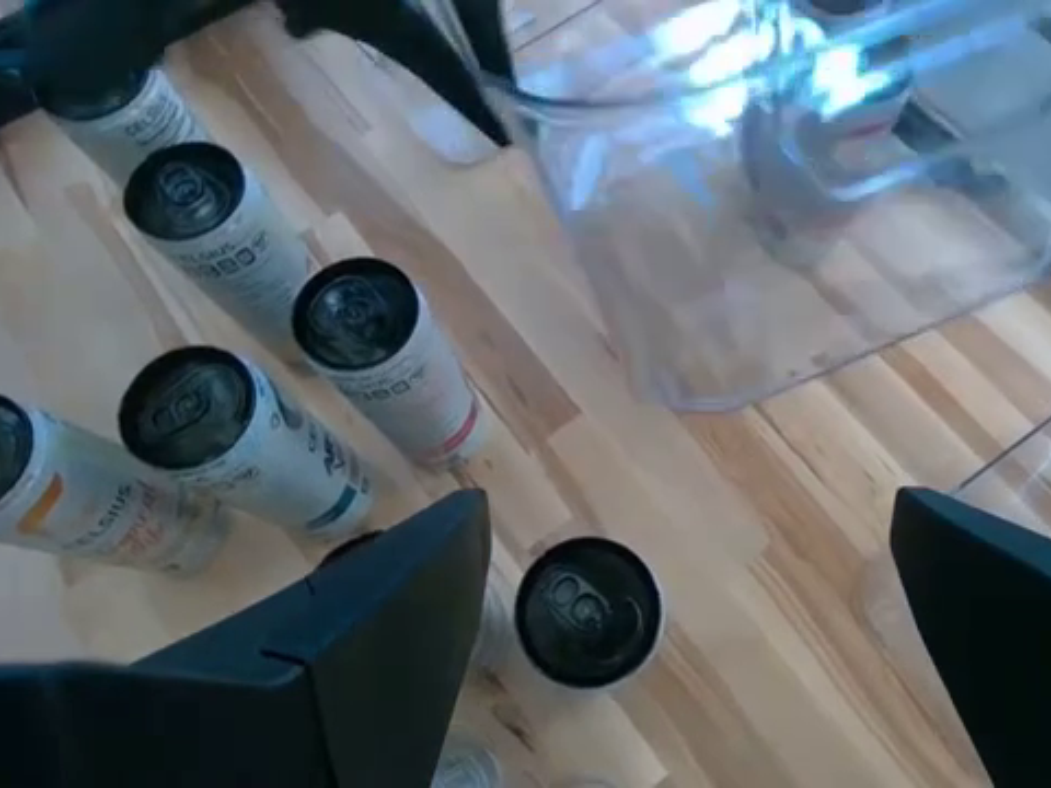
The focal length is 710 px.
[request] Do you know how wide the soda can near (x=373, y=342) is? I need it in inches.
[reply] Maybe 2.0 in.
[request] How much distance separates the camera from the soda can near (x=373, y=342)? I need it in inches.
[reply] Roughly 11.9 in from the viewpoint.
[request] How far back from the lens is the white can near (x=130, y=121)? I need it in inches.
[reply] The camera is 13.6 in from the white can near (x=130, y=121).
